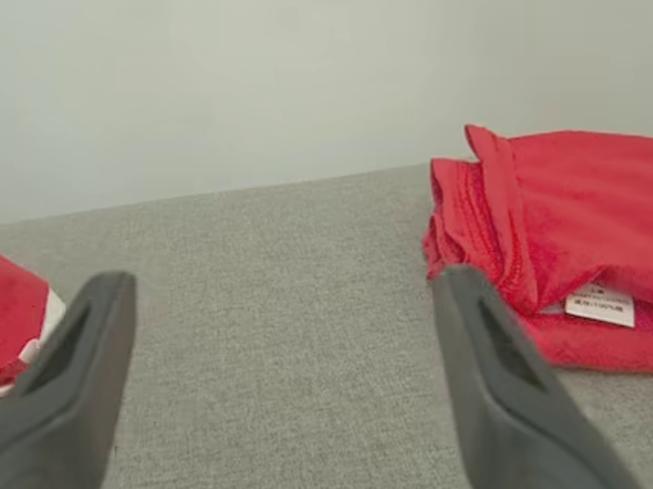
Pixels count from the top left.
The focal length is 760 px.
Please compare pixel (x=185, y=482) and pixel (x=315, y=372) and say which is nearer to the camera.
pixel (x=185, y=482)
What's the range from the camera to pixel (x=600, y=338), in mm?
280 millimeters
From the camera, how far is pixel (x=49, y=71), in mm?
568 millimeters
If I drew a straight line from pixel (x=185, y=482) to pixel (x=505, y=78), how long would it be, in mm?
473 millimeters
